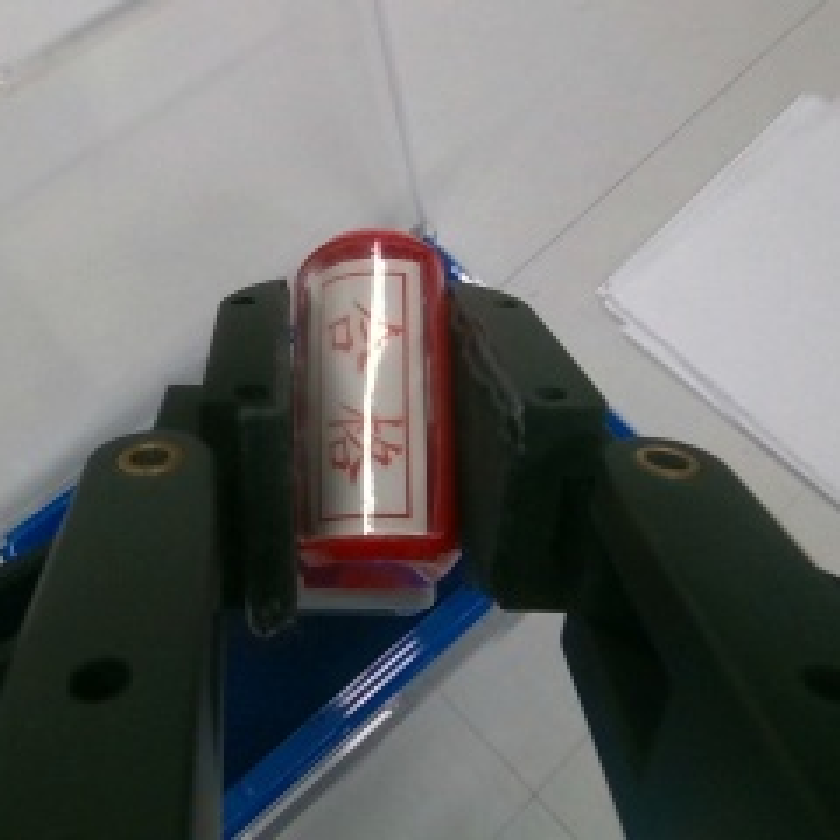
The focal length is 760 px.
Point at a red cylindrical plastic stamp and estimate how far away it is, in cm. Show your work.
Position in the image: (372, 421)
Edges: (365, 232), (380, 585)
Span in pixels = √((380 - 365)² + (585 - 232)²) = 353 px
Actual span ≈ 4.9 cm
Distance = focal length · actual span / span in pixels = 760 · 4.9 / 353 = 10.5 cm
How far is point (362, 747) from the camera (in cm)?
17.1
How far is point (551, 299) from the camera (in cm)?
21.1
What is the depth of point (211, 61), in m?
0.248
